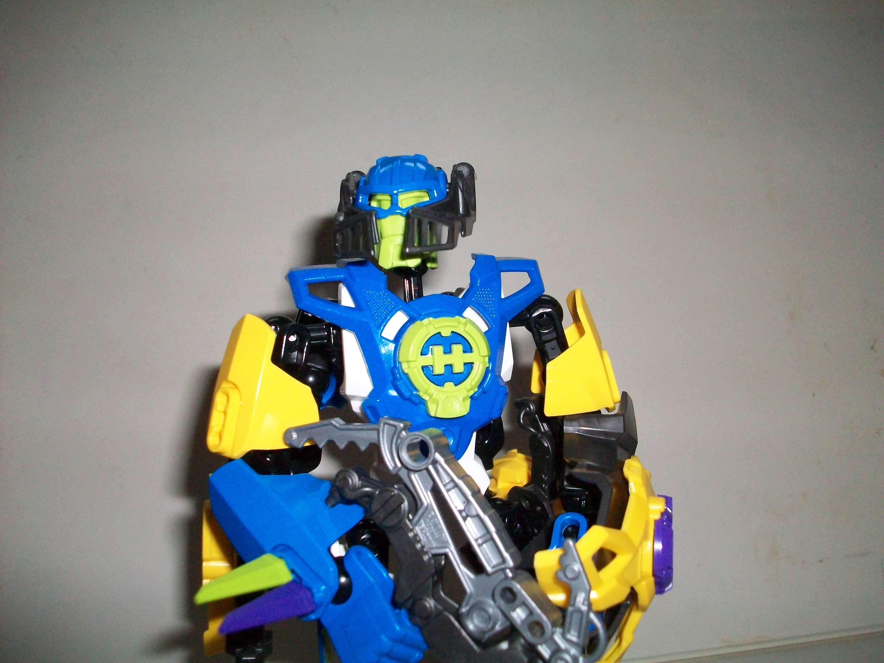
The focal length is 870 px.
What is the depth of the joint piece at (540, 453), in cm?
27.6
